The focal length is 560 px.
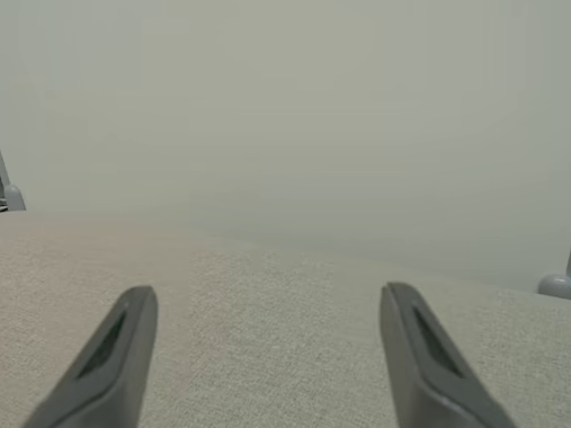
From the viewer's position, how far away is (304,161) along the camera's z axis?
0.755 m

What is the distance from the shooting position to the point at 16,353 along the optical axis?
341mm

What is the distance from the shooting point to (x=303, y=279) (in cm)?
42.7

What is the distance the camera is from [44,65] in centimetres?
90.1

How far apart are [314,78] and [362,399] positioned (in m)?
0.490

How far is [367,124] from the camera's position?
0.694m

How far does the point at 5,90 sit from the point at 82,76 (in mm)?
198

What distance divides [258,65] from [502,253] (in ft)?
1.262

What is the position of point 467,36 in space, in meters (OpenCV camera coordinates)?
(0.191, -0.186, 0.607)

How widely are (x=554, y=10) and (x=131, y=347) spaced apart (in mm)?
600

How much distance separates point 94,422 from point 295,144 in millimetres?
689

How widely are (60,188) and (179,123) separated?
0.325 metres

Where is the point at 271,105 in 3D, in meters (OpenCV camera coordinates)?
(-0.019, -0.142, 0.744)

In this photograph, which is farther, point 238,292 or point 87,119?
point 87,119

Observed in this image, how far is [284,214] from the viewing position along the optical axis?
2.636ft

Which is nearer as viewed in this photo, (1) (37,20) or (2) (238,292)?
(2) (238,292)

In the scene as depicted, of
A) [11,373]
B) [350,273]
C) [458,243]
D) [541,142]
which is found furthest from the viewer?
[458,243]

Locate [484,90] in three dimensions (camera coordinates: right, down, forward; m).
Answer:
(0.214, -0.132, 0.620)

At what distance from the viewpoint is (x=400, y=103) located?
666 millimetres

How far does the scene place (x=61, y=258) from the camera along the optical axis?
1.561 ft

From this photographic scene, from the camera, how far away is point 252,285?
0.419 metres

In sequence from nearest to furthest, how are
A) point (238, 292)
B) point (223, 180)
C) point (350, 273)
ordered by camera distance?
point (238, 292) → point (350, 273) → point (223, 180)
